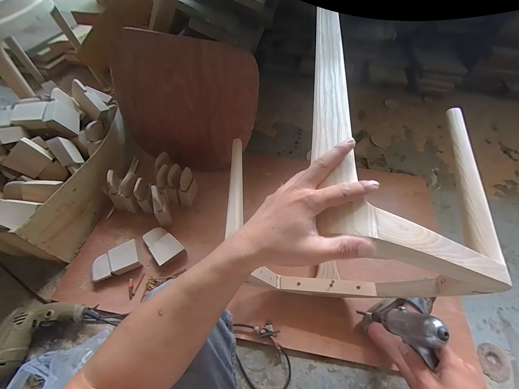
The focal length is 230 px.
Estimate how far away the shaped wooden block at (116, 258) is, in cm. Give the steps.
Edge pixels: (91, 272), (138, 251)
Actual size ≈ 16.5 cm
Apparent size = √((138 - 91)² + (272 - 251)²) = 51 px
Distance from the camera = focal length × actual size / apparent size = 230 × 16.5 / 51 = 74.4 cm
